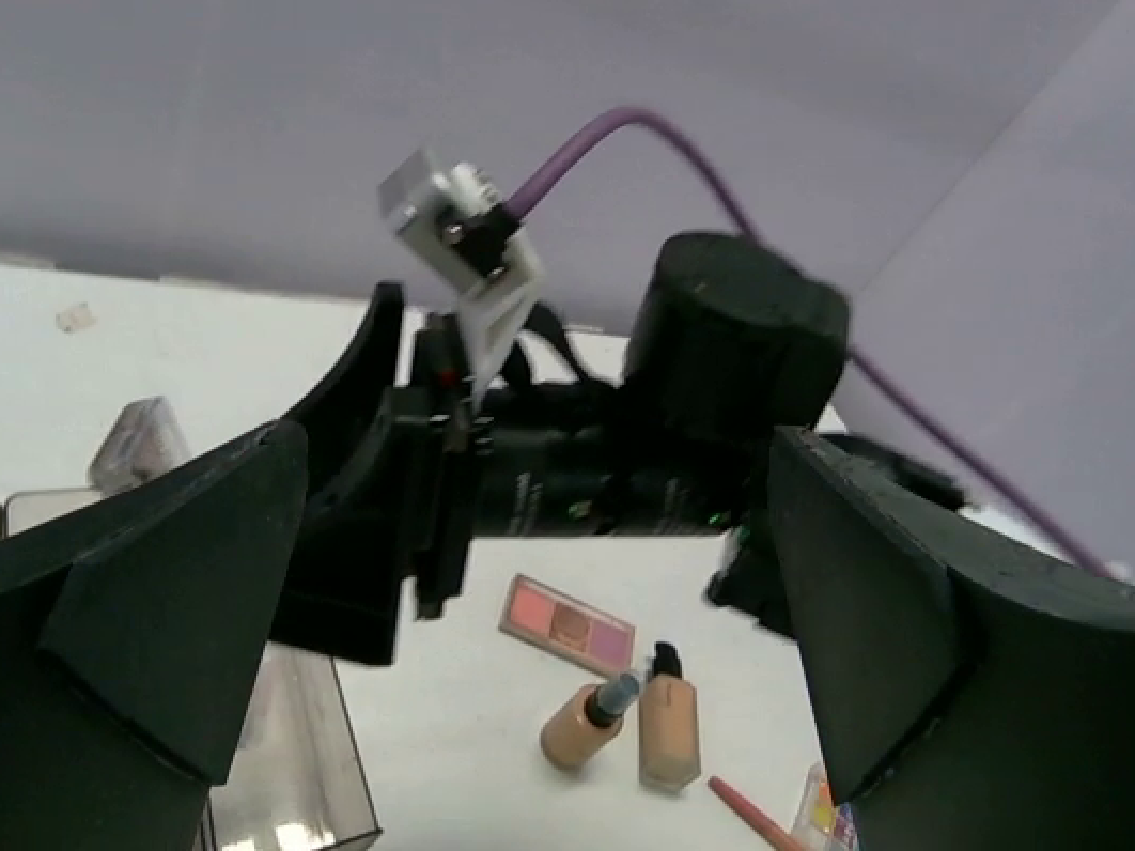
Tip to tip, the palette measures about 106 mm.
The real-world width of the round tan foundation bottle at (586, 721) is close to 35 mm.
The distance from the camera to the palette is 631 mm.
